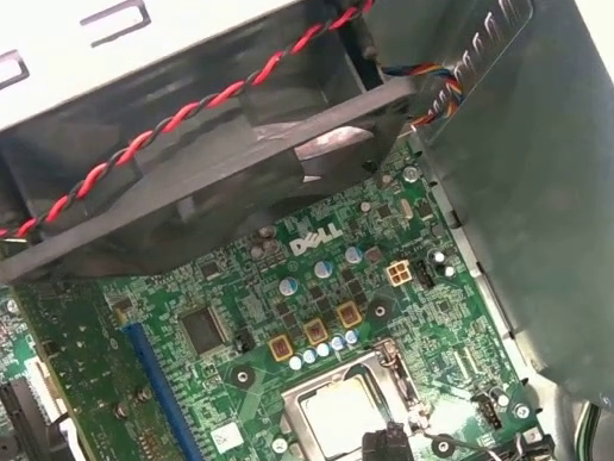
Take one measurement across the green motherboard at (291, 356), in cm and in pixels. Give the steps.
Actual span ≈ 18.1 cm
Edges: (82, 437), (476, 285)
Apparent span = √((476 − 82)² + (437 − 285)²) = 422 px
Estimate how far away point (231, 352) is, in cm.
23.3
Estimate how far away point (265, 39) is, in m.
0.093
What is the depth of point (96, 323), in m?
0.198
